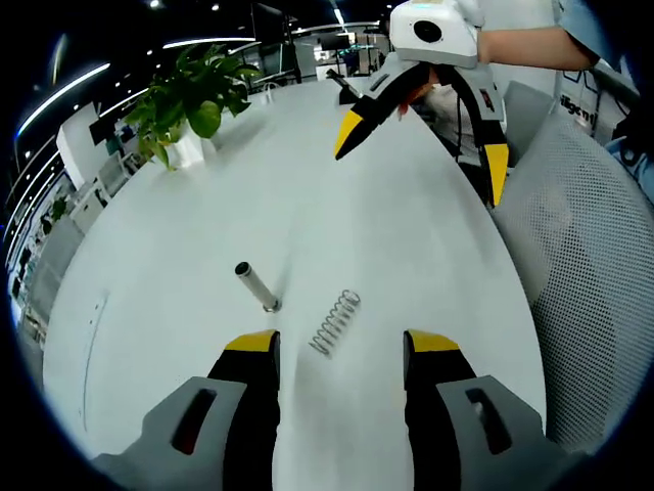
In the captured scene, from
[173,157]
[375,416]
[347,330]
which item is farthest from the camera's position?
[173,157]

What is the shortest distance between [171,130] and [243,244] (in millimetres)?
400

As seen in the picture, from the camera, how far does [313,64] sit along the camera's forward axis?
4418 millimetres

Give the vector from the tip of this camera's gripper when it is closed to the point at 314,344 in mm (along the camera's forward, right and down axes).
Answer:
(36, -20, 22)

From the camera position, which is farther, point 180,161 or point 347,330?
point 180,161

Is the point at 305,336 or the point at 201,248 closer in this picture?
the point at 305,336

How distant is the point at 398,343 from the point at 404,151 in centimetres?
30.6

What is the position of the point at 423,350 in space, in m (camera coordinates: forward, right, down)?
(0.082, 0.039, 0.049)

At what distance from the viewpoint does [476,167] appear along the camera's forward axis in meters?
0.564

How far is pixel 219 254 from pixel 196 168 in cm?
35.0

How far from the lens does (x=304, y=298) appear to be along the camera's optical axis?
0.181 m

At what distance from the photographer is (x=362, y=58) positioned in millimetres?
3750

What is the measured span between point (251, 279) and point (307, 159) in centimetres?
27.0

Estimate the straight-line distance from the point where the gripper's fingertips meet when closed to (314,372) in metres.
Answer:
0.049

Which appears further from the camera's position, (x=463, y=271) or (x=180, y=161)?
(x=180, y=161)

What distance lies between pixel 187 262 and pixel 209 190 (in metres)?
0.165

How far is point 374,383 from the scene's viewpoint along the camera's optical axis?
127mm

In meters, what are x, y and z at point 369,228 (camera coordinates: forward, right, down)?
(0.226, 0.036, -0.012)

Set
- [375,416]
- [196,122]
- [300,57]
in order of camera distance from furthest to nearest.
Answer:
[300,57] → [196,122] → [375,416]

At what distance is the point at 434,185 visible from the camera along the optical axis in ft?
0.862

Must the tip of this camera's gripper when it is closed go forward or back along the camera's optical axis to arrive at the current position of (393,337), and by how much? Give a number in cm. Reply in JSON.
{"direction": "forward", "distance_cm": 3.2}

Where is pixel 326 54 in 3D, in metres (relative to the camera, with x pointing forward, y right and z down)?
(4.104, -0.239, -4.820)

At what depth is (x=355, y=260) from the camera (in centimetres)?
20.1

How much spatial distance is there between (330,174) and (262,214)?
11.6cm

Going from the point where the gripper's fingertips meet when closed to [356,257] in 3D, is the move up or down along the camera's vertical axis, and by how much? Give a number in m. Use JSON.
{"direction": "up", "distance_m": 0.042}

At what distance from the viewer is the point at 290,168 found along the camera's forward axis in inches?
13.27

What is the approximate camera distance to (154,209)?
34.6cm
